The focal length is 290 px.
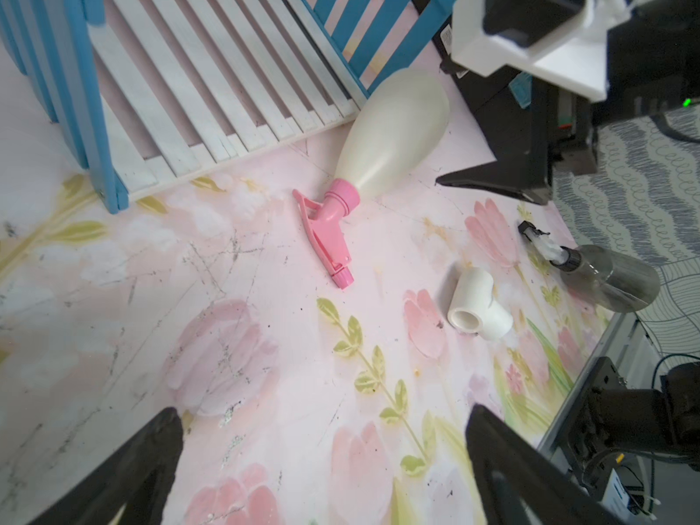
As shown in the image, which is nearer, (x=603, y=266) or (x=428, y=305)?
(x=428, y=305)

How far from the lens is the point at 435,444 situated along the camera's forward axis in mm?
270

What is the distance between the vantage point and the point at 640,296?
0.482 metres

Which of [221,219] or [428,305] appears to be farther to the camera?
[428,305]

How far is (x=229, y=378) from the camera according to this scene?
194 mm

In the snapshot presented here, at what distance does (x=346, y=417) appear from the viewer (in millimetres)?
232

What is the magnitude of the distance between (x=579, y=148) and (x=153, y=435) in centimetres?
24.1

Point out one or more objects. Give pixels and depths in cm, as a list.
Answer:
- white pipe tee (478, 304): 31.1 cm
- smoky dark bottle (610, 277): 46.2 cm

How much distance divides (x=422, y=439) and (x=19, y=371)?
0.920ft

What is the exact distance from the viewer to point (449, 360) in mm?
312

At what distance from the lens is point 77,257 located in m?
0.166

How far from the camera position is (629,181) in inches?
22.65

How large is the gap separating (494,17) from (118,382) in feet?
0.850

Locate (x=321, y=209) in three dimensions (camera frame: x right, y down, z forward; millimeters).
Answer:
(-26, -44, 259)

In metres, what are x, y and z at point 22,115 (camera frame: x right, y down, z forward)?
(-0.212, -0.089, 0.170)

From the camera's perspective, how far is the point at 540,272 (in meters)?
0.478

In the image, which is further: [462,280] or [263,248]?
[462,280]

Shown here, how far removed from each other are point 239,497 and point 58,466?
97mm
